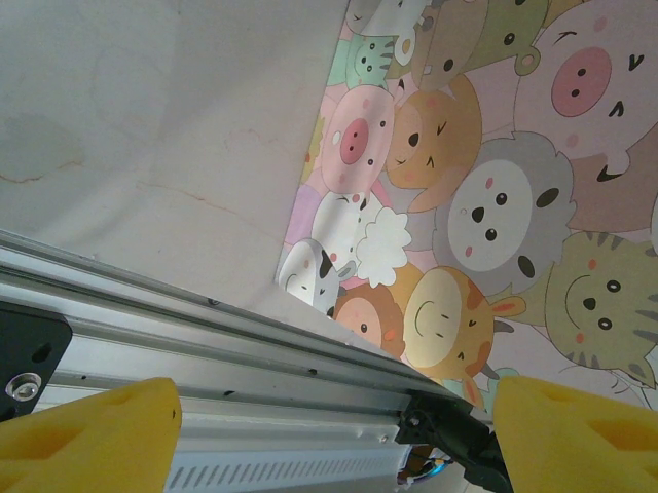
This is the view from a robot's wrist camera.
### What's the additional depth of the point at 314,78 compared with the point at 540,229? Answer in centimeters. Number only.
9.7

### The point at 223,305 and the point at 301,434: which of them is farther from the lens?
point at 301,434

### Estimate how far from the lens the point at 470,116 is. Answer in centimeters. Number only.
19.1

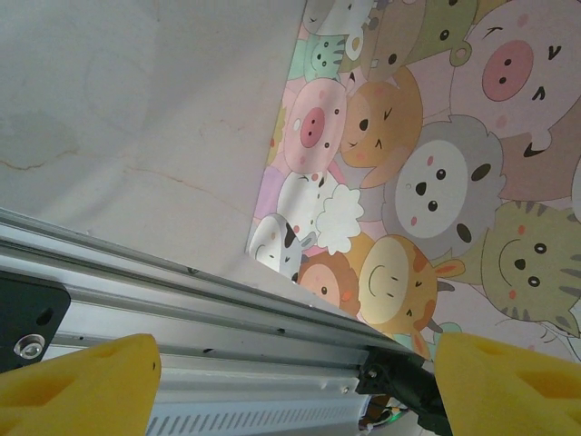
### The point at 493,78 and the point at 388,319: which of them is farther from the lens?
point at 388,319

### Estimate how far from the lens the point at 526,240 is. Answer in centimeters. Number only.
15.1

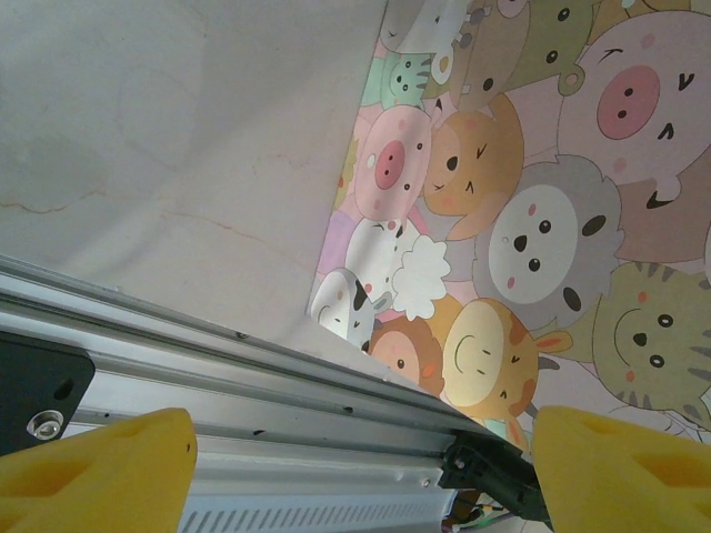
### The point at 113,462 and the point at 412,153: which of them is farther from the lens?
point at 412,153

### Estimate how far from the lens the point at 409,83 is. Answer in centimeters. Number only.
24.7

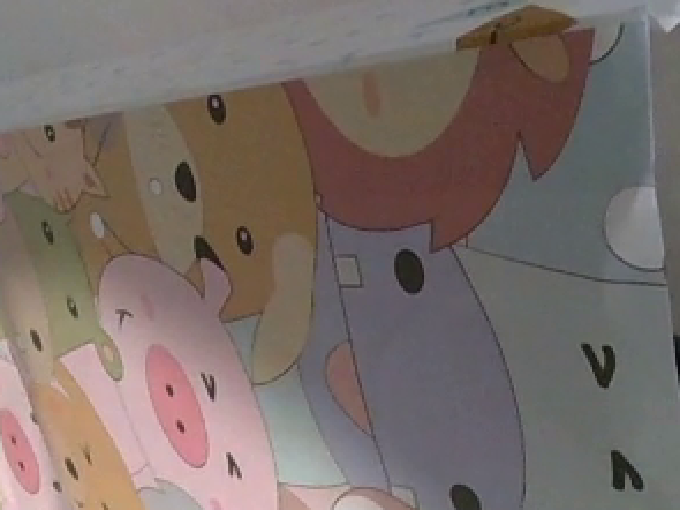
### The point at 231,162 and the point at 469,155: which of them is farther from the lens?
point at 231,162

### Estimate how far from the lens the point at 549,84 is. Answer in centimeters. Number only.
10.2

